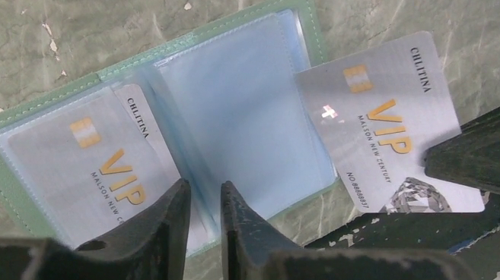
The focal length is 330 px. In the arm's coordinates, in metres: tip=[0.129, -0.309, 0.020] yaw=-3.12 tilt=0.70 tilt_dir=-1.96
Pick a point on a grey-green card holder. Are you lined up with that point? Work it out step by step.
Grey-green card holder: pixel (133, 63)
Where the gripper would land, going straight down: (201, 182)
Error right in the picture ≈ -0.028 m
Error up in the picture ≈ 0.055 m
Picture right, in the arm's axes = (cos(yaw), sin(yaw)) = (cos(-3.12), sin(-3.12)) = (-1.000, -0.022)
Picture up, in the arm's axes = (-sin(yaw), cos(yaw)) = (0.022, -1.000)
Move = error right × picture right + error up × picture up = -0.028 × (-1.000, -0.022) + 0.055 × (0.022, -1.000) = (0.029, -0.054) m
Target = tip + move = (0.129, -0.309) + (0.029, -0.054) = (0.158, -0.363) m
Length of the move = √(0.029² + (-0.054)²) = 0.061 m
Lined up (within 0.02 m)? 0.061 ≥ 0.02, so no
